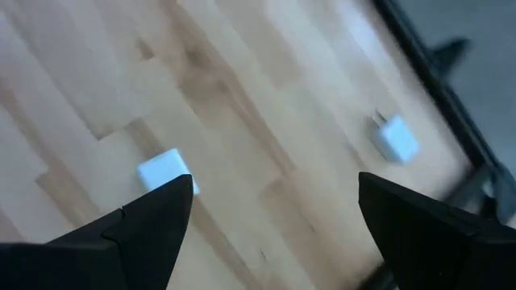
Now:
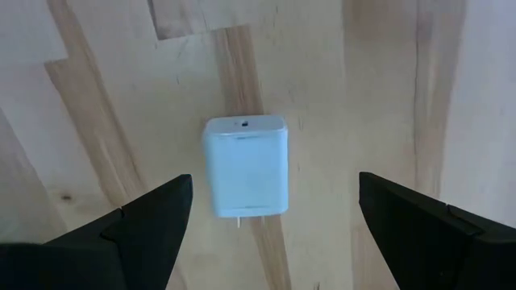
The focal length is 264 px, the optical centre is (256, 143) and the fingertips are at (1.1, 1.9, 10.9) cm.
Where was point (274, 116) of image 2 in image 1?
[172, 149]
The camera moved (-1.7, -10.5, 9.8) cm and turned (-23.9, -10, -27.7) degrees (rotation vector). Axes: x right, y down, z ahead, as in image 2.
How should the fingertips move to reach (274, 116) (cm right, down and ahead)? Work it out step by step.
Match in image 1: (172, 149)
Lens distortion: small
Without the rotation = (172, 149) rotated by (23.9, 10, 27.7) degrees = (248, 6)
Disparity in y = 6 - 116 = -110 px
Pixels from centre = 6 - 143 = -137 px
Depth = (focal length * move down - pixels from centre * move ahead) / disparity = (264 * (-10.5) - (-137) * 9.8) / (-110) = (-2772 - (-1342.6)) / (-110) = -1429.4 / (-110) = 13.0 cm
Right of the camera = (x - centre x) * depth / focal length = (274 - 256) * 13.0 / 264 = 0.9 cm
Down from the camera = (y - centre y) * depth / focal length = (116 - 143) * 13.0 / 264 = -1.3 cm
From the fingertips = (right, down, depth) - fingertips = (0.9, -1.3, 13.0) - (1.1, 1.9, 10.9) = (-0.2, -3.2, 2.1) cm
Between the fingers? no
